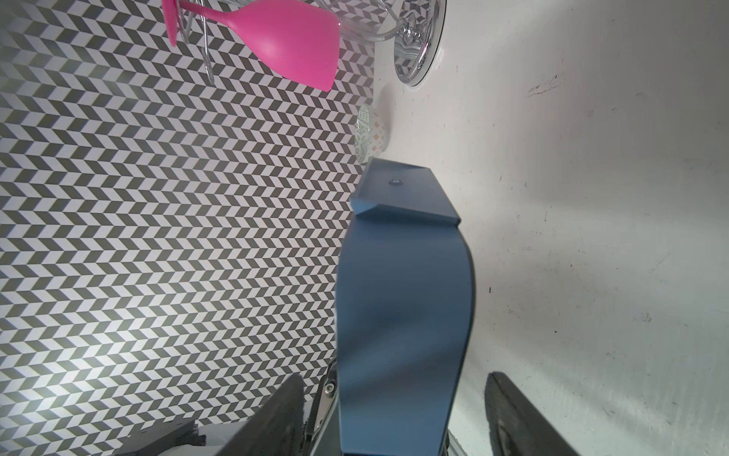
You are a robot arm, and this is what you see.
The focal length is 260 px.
From where the camera stands, is the spot at pixel column 637, row 440 or the spot at pixel column 493, row 356 closer?
Answer:
the spot at pixel column 637, row 440
Find the depth of the spot at pixel column 292, row 281.
Answer:
roughly 66.4 centimetres
How far does the spot at pixel column 119, row 325 lie from the point of view of this shot?
Answer:
roughly 52.3 centimetres
please estimate depth for the spot at pixel column 497, row 195
Answer:
roughly 26.4 centimetres
